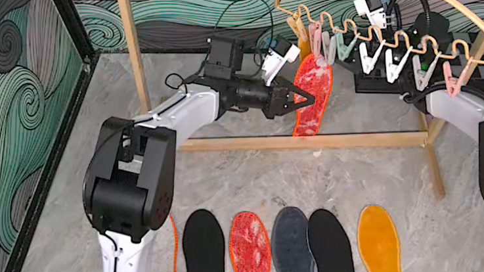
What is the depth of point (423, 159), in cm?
103.4
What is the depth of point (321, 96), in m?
0.940
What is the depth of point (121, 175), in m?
0.595
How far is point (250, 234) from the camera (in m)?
0.916
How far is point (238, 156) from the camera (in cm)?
103.4
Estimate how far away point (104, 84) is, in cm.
117.5
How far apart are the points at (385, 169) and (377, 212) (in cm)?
10.8
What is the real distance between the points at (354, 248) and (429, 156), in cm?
26.1
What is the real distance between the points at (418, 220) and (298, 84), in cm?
35.9
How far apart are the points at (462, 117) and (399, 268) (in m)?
0.331
